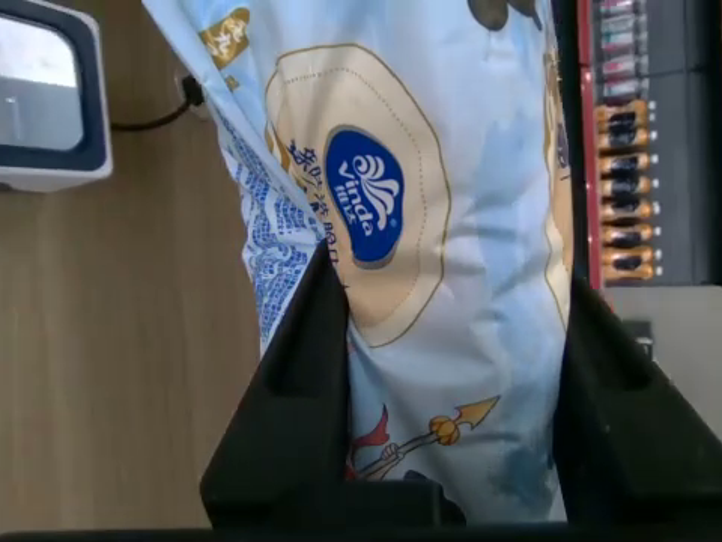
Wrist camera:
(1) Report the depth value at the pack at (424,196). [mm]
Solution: 79 millimetres
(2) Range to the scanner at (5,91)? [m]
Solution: 0.249 metres
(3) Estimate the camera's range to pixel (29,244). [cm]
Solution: 30.5 centimetres
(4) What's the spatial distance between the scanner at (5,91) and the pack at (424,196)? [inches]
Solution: 10.2 inches
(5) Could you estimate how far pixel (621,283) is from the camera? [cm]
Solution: 182.8 centimetres
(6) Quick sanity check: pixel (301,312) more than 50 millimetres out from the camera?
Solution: yes
